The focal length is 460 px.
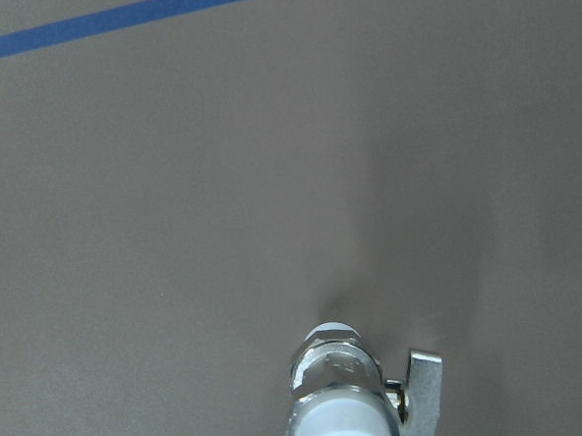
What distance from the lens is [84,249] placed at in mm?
238

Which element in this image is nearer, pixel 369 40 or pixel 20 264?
pixel 369 40

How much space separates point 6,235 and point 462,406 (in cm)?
25.3

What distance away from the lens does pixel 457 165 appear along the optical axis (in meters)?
0.223

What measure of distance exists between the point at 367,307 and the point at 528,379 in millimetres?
91

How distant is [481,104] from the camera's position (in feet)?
0.719

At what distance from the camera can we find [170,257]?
236mm

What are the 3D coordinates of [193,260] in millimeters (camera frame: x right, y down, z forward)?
(-50, 22, 236)

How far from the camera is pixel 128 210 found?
0.234 m

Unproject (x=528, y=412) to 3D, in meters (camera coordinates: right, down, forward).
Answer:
(0.124, 0.102, 0.235)

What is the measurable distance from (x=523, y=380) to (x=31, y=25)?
306 mm

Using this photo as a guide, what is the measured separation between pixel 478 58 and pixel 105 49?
0.181 m

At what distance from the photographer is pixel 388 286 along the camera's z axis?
0.760ft

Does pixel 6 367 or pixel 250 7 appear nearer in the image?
pixel 250 7

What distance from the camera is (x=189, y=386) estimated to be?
243 mm

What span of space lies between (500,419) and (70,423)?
229mm

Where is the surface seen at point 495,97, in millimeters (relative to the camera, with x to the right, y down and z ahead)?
(99, -58, 219)

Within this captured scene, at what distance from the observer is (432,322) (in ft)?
0.763

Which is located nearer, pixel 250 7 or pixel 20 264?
pixel 250 7

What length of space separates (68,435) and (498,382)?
0.231 metres

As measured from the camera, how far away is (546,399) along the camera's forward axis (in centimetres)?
23.4
